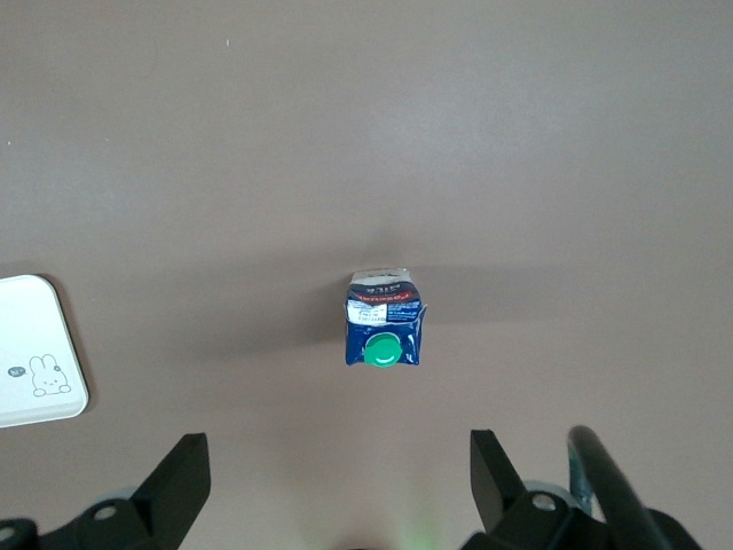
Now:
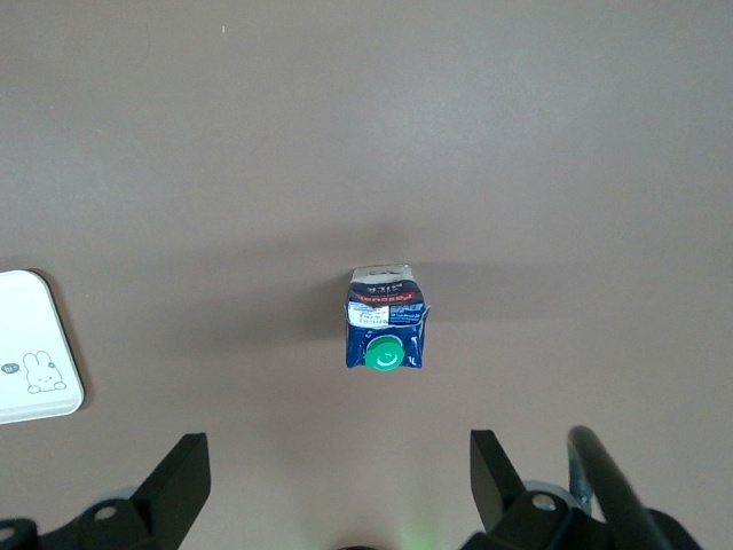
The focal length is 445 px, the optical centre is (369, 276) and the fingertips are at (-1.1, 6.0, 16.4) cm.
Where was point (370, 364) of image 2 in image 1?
[369, 361]
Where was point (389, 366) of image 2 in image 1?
[388, 362]
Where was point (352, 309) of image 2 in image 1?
[351, 307]
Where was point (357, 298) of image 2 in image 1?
[357, 297]
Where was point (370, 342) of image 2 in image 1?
[369, 339]
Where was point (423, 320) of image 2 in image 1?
[420, 318]
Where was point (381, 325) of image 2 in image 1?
[380, 323]
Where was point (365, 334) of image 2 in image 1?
[364, 331]
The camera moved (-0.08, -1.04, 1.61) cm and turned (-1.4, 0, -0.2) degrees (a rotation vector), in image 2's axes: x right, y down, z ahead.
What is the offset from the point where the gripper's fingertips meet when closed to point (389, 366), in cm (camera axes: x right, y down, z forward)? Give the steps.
Same point in image 1: (388, 362)
Lens distortion: small
Without the rotation = (388, 362) rotated by (1.4, 0, 0.2) degrees = (388, 351)
Disparity in y = 351 - 366 = -15 px
Pixels from centre = 351 - 276 = 75 px
Depth = (focal length * move down - pixels from centre * move ahead) / disparity = (445 * (-1.04) - 75 * 1.61) / (-15) = (-462.8 - 120.75) / (-15) = -583.55 / (-15) = 38.9 cm
Right of the camera = (x - centre x) * depth / focal length = (389 - 369) * 38.9 / 445 = 1.7 cm
Down from the camera = (y - centre y) * depth / focal length = (366 - 276) * 38.9 / 445 = 7.9 cm
From the fingertips = (right, down, depth) - fingertips = (1.7, 7.9, 38.9) - (-1.1, 6.0, 16.4) = (2.8, 1.9, 22.5) cm
Would the fingertips close on that exact spot? no
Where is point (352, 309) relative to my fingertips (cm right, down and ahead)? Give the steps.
Same point in image 1: (351, 307)
Lens distortion: small
Without the rotation = (351, 307) rotated by (1.4, 0, 0.2) degrees = (351, 296)
Disparity in y = 296 - 309 = -13 px
Pixels from centre = 296 - 276 = 20 px
Depth = (focal length * move down - pixels from centre * move ahead) / disparity = (445 * (-1.04) - 20 * 1.61) / (-13) = (-462.8 - 32.2) / (-13) = -495 / (-13) = 38.1 cm
Right of the camera = (x - centre x) * depth / focal length = (352 - 369) * 38.1 / 445 = -1.5 cm
Down from the camera = (y - centre y) * depth / focal length = (309 - 276) * 38.1 / 445 = 2.8 cm
From the fingertips = (right, down, depth) - fingertips = (-1.5, 2.8, 38.1) - (-1.1, 6.0, 16.4) = (-0.4, -3.2, 21.7) cm
Would the fingertips close on that exact spot? no
